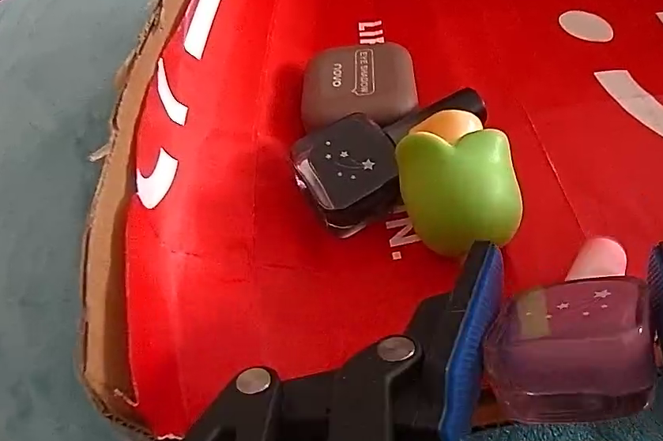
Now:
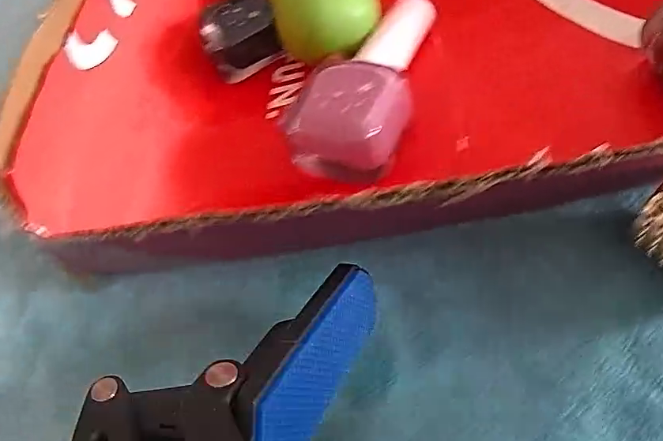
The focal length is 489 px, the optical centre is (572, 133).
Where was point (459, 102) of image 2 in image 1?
hidden
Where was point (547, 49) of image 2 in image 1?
[655, 173]
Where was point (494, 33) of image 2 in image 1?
[603, 157]
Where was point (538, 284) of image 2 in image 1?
out of view
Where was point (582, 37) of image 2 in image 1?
out of view
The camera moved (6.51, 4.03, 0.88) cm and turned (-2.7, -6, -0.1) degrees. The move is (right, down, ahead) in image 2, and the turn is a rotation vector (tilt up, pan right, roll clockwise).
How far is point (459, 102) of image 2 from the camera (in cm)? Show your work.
Same point in image 1: hidden, so can't triangulate
Depth ≈ 16.4 cm
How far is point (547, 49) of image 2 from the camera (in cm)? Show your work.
Same point in image 1: (655, 173)
Lens distortion: small
Corrected for the turn = (655, 173) rotated by (2.7, 6, 0.1) degrees = (708, 151)
Parallax in x = 708 − 547 = 161 px
Pixels from centre = 708 − 572 = 136 px
Depth = (focal length × move right − pixels from centre × move ahead) ÷ parallax = (489 × 6.51 − 136 × 0.88) ÷ 161 = (3183.39 − 119.68) ÷ 161 = 3063.71 ÷ 161 = 19.0 cm
